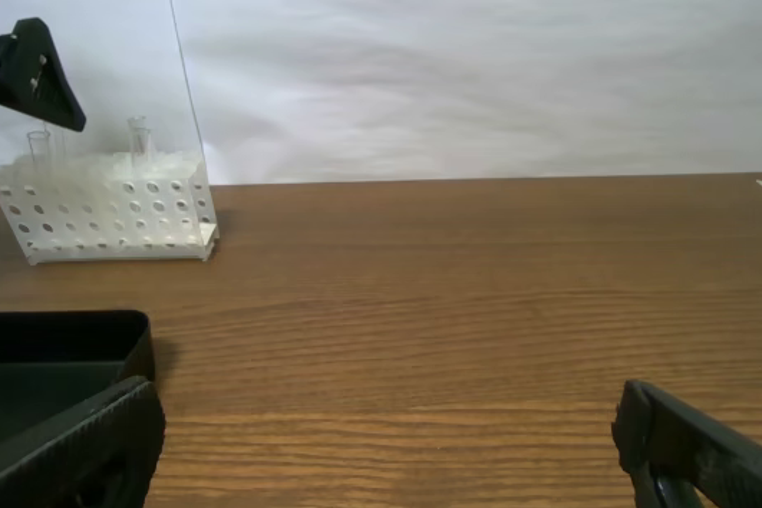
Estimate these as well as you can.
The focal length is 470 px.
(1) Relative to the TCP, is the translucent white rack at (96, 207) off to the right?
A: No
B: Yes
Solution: A: No
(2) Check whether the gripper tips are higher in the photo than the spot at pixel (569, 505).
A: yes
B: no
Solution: A: yes
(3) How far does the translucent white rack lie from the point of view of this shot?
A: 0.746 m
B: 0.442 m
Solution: B: 0.442 m
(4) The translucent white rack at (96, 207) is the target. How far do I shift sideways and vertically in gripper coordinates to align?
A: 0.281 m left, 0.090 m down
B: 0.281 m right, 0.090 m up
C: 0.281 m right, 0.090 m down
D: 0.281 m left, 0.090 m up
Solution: A: 0.281 m left, 0.090 m down
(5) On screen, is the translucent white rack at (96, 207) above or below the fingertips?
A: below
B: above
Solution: B: above
